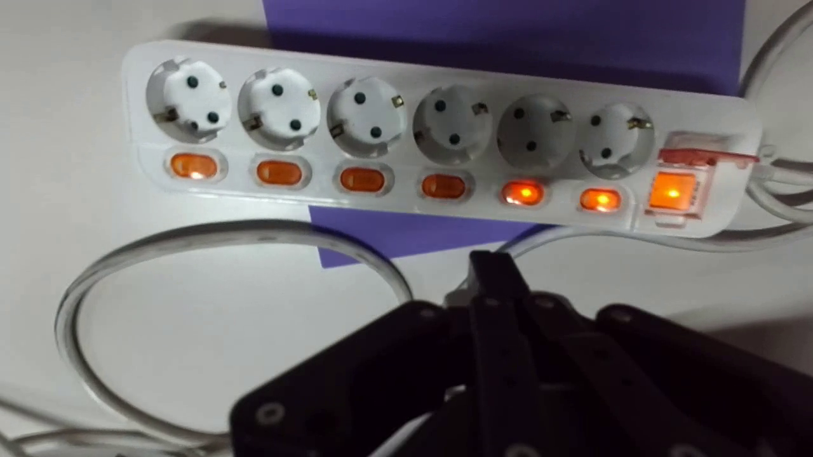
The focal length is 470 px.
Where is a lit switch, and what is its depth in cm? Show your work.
Position in the image: (521, 192)
Edge pixels: (502, 193), (544, 193)
Span in pixels = 544 − 502 = 42 px
Physical span ≈ 2.2 cm
Depth = focal length × physical span ÷ span in pixels = 470 × 2.2 ÷ 42 = 24.6 cm
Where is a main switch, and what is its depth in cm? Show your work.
Position in the image: (672, 192)
Edge pixels: (651, 190), (694, 193)
Span in pixels = √((694 − 651)² + (193 − 190)²) = 43 px
Physical span ≈ 2.4 cm
Depth = focal length × physical span ÷ span in pixels = 470 × 2.4 ÷ 43 = 26.2 cm
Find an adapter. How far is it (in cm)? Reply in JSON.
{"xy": [410, 160], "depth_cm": 23.6}
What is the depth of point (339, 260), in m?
0.289
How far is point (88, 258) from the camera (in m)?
0.281
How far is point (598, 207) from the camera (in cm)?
24.8
